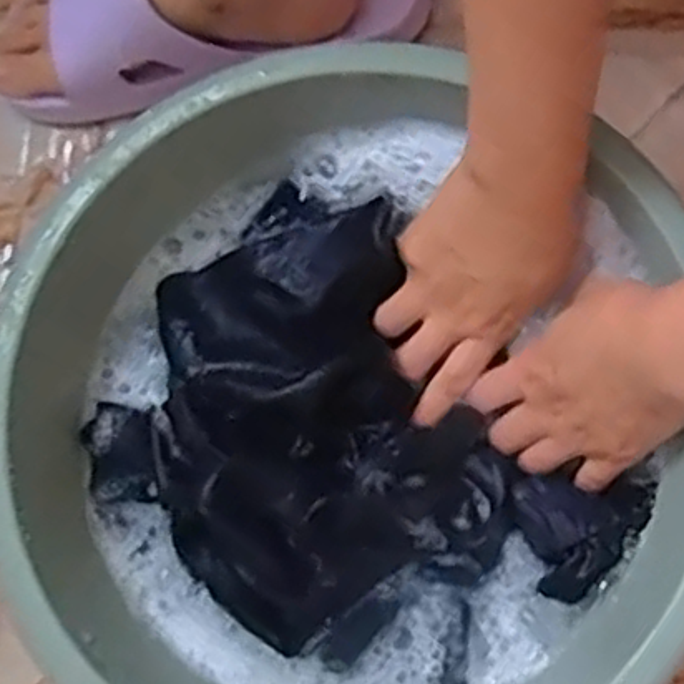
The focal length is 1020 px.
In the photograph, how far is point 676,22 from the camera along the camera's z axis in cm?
59.7

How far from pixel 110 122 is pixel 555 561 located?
370 mm

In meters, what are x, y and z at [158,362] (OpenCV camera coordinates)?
(-0.094, 0.010, 0.536)

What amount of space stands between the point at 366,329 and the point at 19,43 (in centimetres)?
27.9

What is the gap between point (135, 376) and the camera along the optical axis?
535mm

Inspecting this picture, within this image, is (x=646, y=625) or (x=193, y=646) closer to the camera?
(x=646, y=625)

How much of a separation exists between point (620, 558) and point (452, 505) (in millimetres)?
84

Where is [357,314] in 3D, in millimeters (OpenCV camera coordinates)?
(8, -14, 527)

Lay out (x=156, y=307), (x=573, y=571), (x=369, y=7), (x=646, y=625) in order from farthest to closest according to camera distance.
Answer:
(x=369, y=7), (x=156, y=307), (x=573, y=571), (x=646, y=625)

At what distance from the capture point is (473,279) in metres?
0.49

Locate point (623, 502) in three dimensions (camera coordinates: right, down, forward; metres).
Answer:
(0.138, 0.078, 0.495)

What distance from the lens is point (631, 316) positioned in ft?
1.39

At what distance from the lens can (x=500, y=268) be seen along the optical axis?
0.48 m

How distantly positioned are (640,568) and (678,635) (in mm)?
55

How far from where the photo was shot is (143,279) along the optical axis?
0.54 meters

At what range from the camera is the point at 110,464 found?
1.708ft

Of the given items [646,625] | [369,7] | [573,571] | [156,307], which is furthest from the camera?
[369,7]

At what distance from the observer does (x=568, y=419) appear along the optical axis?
1.564ft

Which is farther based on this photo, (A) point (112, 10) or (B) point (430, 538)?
(A) point (112, 10)

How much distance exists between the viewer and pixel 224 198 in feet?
1.80

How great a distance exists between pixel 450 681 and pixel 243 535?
4.76 inches

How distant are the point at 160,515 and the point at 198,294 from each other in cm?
11.1
